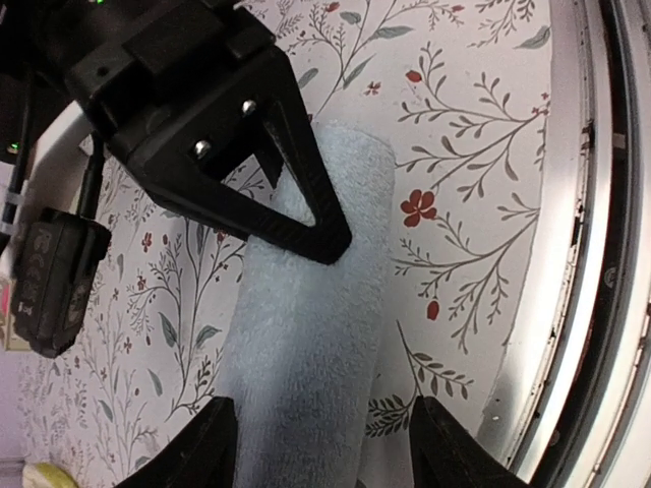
To be level with the light blue towel seen at (306, 325), the gripper must still advance three centimetres.
